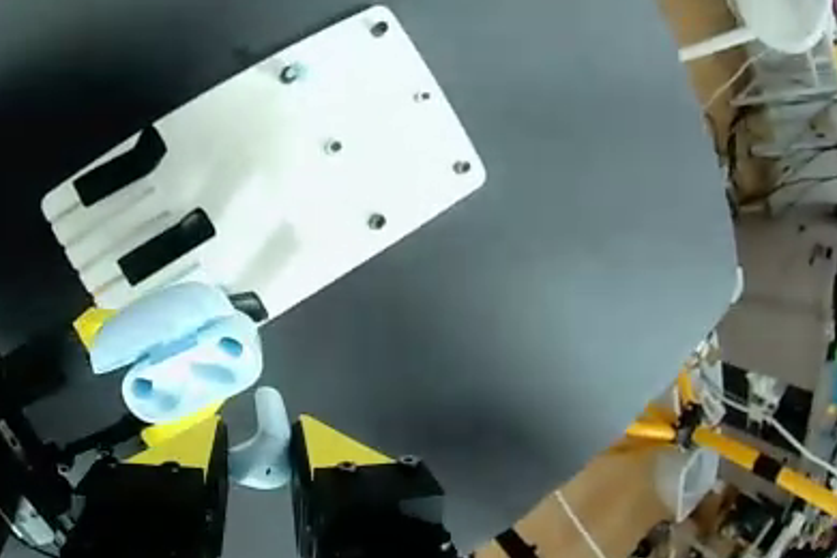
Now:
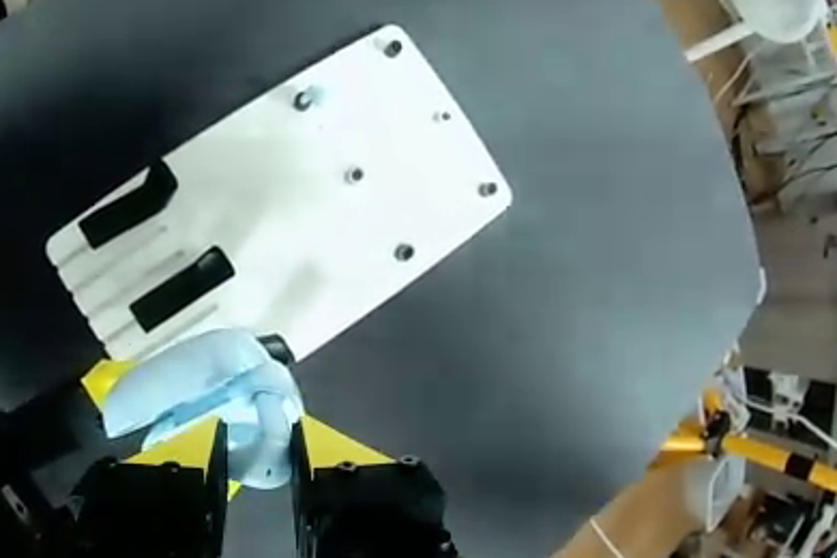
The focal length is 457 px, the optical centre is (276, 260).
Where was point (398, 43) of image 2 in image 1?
[384, 24]
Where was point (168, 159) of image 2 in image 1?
[158, 125]
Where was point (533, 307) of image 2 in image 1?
[500, 282]
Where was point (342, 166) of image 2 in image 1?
[321, 138]
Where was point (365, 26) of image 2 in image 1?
[354, 6]
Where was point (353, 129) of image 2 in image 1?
[335, 104]
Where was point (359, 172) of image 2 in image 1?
[337, 145]
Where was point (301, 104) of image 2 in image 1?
[287, 77]
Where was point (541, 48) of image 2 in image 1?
[528, 34]
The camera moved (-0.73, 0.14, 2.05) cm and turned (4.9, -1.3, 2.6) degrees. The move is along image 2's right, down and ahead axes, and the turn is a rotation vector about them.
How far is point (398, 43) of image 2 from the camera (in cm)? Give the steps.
Match in image 1: (384, 24)
Lens distortion: too large to triangulate
Estimated depth ≈ 29.4 cm
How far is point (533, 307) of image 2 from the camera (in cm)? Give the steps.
Match in image 1: (500, 282)
Lens distortion: too large to triangulate
Estimated depth ≈ 31.4 cm
